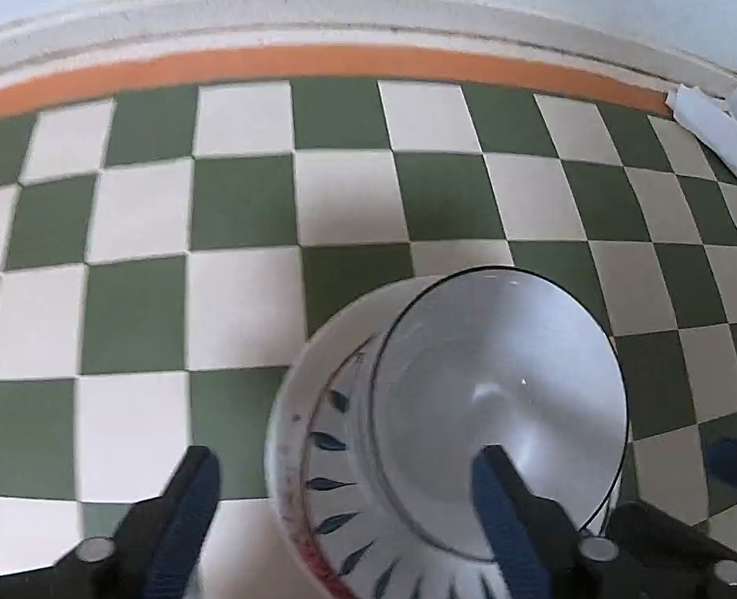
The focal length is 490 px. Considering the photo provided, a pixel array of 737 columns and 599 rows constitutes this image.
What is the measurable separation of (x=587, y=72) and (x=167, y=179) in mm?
437

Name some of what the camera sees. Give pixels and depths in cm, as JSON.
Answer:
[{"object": "bowls", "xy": [498, 405], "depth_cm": 20.6}, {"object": "plate", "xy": [332, 500], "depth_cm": 23.4}]

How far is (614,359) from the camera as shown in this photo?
0.187m

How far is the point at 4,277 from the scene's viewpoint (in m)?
0.285

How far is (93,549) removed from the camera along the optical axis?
0.064m

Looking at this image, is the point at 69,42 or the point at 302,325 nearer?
the point at 302,325

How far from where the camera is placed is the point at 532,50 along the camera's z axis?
1.466 ft

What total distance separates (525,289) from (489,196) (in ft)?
0.619

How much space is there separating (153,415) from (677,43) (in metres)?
0.665

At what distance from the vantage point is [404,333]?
0.179 m

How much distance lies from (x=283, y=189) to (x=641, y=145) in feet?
1.181

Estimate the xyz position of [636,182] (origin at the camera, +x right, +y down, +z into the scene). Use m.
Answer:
(0.254, -0.113, 0.401)

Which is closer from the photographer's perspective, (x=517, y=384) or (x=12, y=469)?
(x=517, y=384)

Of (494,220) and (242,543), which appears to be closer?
(242,543)

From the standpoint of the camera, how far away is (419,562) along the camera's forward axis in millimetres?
235

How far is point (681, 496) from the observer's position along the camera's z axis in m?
0.301

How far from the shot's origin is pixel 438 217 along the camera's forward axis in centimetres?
35.0

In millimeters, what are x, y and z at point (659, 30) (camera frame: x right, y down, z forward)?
(345, -319, 432)
